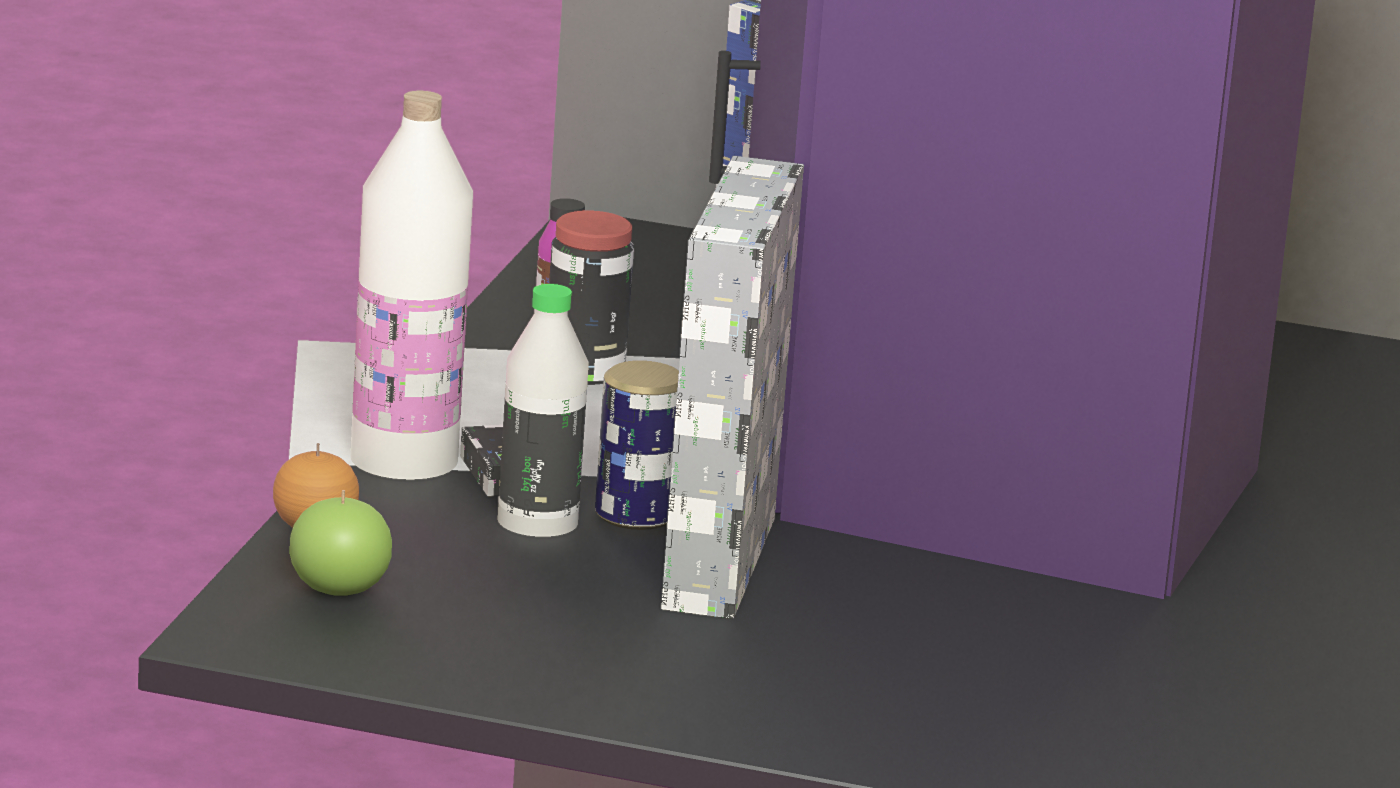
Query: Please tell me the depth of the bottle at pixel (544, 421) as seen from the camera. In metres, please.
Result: 3.73
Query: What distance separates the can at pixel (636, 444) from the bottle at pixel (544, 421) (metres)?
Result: 0.08
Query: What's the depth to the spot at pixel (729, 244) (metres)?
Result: 3.54
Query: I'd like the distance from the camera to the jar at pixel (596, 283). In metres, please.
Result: 4.04
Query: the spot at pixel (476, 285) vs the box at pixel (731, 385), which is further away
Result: spot at pixel (476, 285)
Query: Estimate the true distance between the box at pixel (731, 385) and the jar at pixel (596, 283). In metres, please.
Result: 0.48
